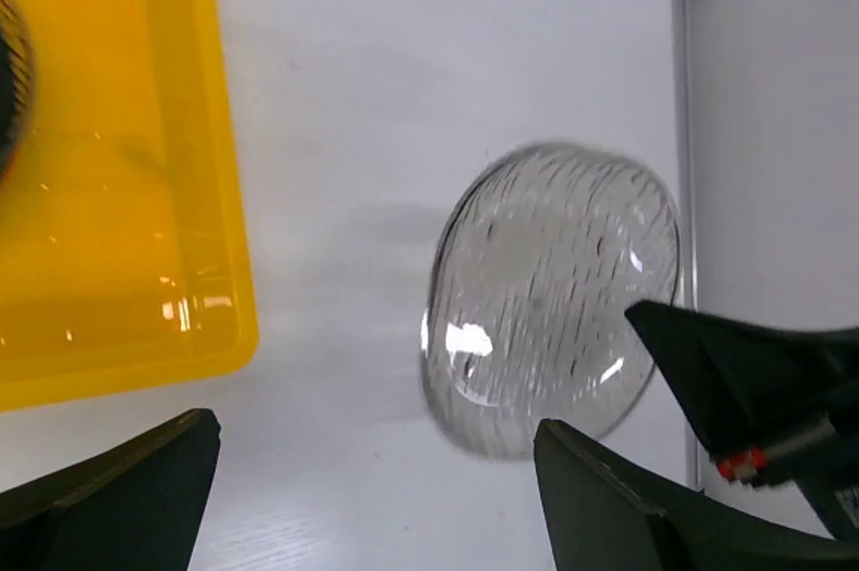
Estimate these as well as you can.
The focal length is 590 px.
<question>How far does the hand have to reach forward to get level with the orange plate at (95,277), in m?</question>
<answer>0.136</answer>
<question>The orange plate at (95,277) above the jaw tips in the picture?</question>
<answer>yes</answer>
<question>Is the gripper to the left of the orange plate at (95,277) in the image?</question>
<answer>no</answer>
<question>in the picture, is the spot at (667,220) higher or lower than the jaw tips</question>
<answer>higher</answer>
